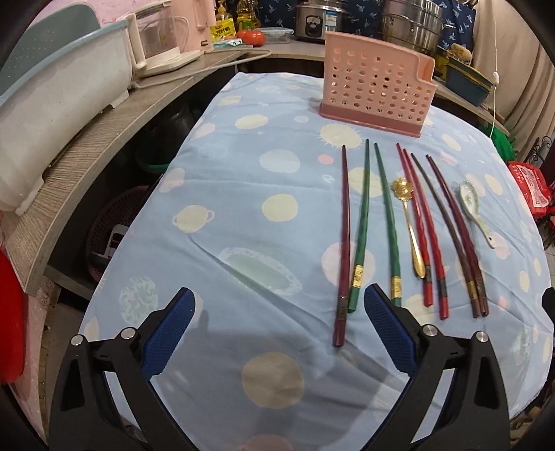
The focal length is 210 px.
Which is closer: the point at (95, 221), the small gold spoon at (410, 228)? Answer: The small gold spoon at (410, 228).
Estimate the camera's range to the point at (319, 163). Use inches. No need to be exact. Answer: 10 inches.
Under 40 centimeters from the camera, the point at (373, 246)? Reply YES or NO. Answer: YES.
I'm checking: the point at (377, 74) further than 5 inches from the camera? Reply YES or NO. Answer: YES.
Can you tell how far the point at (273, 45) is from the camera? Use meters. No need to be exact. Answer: 0.60 meters.
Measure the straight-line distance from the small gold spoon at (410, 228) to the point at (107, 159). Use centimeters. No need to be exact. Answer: 36 centimeters.
